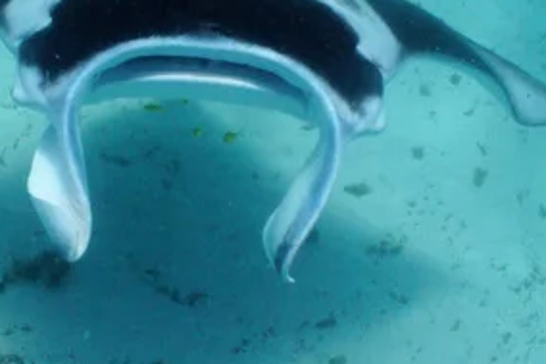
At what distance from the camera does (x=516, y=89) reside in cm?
396

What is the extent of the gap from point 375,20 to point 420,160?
2779 mm

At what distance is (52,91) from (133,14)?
0.42 m

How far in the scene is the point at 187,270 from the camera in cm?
495

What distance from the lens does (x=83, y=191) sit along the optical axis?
101 inches

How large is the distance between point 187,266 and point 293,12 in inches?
96.6

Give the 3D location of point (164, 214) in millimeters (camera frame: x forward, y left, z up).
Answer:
(5113, 746, -222)

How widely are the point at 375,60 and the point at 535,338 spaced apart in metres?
3.26

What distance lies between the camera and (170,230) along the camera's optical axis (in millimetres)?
5060

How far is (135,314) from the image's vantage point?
4767mm

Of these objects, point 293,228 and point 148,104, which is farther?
point 148,104

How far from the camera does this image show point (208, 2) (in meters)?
2.74

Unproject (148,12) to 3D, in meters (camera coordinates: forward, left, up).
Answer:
(2.71, 0.46, 0.63)

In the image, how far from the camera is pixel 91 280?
4817 mm

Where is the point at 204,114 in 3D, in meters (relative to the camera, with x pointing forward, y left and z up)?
(5.69, 0.52, 0.52)

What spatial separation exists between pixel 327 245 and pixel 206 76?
2479mm

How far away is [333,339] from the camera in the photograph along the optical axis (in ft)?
16.5

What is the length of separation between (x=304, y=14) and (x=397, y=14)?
95 cm

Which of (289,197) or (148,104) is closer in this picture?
(289,197)

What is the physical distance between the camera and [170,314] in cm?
480

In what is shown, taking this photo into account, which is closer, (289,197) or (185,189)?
(289,197)
